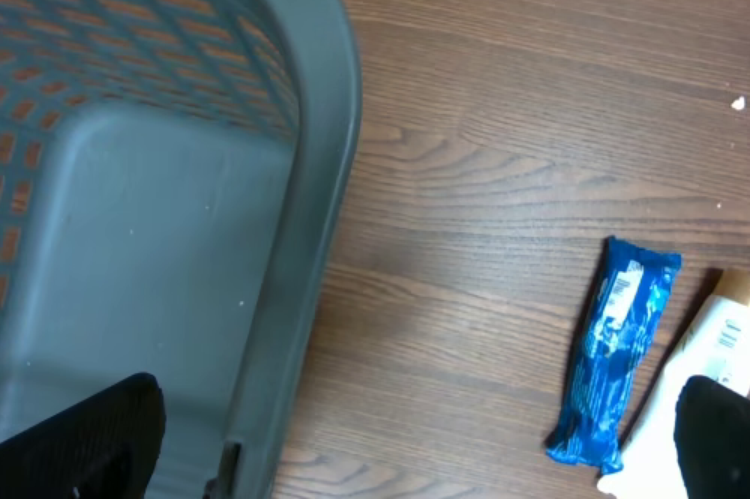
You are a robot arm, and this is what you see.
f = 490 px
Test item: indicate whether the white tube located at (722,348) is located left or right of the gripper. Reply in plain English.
In the photo, the white tube located at (722,348) is found to the right of the gripper.
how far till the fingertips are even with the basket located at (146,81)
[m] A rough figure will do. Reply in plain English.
Along where the gripper points, the separation between its tips and the basket located at (146,81) is 0.27 m.
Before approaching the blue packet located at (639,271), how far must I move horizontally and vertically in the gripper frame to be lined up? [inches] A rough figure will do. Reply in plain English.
To line the gripper up with the blue packet located at (639,271) in its own frame, it should move 7 in to the right and 5 in down.
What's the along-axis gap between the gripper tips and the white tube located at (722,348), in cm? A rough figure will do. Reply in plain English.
Only counting the approach direction, the white tube located at (722,348) is forward of the fingertip plane by 23 cm.
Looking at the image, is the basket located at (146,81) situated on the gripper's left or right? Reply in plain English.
The lateral correction needed for the basket located at (146,81) is to the left.
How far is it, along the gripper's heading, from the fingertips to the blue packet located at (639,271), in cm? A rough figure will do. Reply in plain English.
For the fingertips to be even with the blue packet located at (639,271), the arm must advance 26 cm.
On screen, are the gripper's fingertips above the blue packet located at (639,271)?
No.
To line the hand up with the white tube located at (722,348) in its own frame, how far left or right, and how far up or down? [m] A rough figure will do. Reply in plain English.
Aligning the claw with the white tube located at (722,348) in the gripper's frame takes 0.24 m to the right and 0.17 m down.
